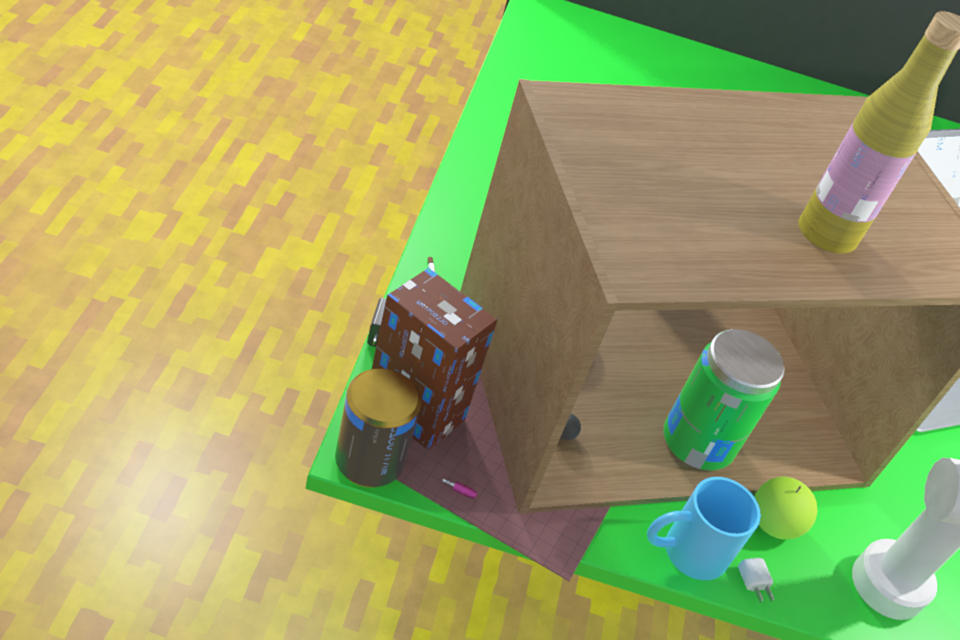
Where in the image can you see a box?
(435,349)

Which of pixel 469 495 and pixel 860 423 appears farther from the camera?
pixel 860 423

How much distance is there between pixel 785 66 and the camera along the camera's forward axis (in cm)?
187.7

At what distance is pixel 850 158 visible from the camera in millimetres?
949

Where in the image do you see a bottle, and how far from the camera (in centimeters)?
(880, 144), 92.3 centimeters

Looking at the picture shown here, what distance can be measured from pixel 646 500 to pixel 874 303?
33.2cm

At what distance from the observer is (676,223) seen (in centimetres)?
99.0

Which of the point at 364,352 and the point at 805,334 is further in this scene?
the point at 805,334

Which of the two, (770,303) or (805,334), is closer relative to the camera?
(770,303)

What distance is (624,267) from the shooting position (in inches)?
36.72

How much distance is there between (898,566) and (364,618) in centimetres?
115.2

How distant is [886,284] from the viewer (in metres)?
0.993

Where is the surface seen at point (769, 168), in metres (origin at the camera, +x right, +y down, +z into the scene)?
(0.292, -0.153, 1.083)

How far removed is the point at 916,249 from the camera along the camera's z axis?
1041 mm

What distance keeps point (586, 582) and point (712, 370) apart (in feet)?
3.774

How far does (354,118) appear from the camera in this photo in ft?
9.988

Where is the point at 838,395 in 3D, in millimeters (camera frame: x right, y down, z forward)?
(430, 91, 1291)

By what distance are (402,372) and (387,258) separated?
5.215 feet

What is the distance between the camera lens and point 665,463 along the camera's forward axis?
1201 mm
